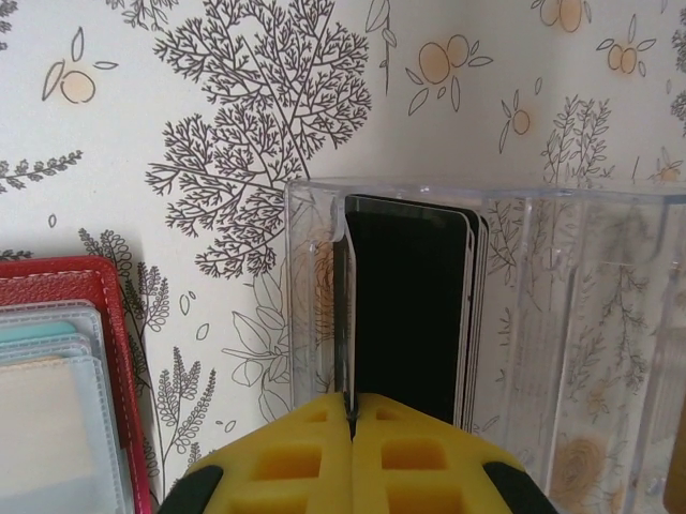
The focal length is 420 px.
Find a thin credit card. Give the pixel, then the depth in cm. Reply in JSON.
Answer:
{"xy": [407, 311], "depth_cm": 9.4}

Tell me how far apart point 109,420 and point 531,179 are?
16.0 cm

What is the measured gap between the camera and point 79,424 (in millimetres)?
105

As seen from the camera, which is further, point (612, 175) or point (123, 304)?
point (612, 175)

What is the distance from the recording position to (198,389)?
5.08 inches

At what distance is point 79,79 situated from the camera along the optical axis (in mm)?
100

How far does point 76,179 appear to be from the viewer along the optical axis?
4.13 inches

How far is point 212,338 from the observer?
127 millimetres

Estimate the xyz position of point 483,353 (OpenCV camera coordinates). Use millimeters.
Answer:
(56, 40, 170)

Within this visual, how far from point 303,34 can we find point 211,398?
113 millimetres

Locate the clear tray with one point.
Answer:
(515, 268)

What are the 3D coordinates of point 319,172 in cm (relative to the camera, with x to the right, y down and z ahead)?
(-0.8, -2.6, 12.9)

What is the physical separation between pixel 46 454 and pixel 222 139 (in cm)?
9.3

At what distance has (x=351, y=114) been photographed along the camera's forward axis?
0.420ft

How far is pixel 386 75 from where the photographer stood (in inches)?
5.11

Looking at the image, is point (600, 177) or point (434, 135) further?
point (600, 177)

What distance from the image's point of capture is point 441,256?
0.087 metres

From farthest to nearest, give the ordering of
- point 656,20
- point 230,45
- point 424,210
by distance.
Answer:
point 656,20 > point 230,45 > point 424,210

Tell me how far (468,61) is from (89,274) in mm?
131
